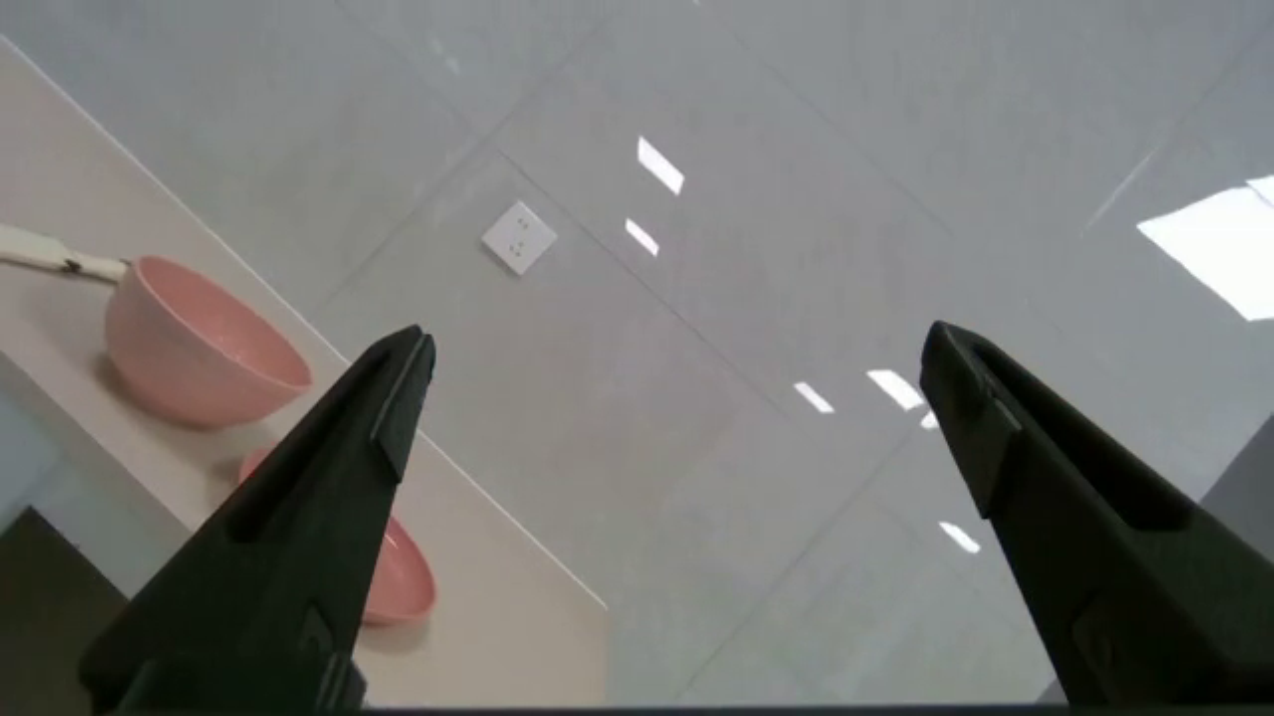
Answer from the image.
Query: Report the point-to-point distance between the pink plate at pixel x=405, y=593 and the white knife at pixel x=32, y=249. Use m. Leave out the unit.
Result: 0.392
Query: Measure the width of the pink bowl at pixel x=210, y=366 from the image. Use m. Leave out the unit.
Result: 0.128
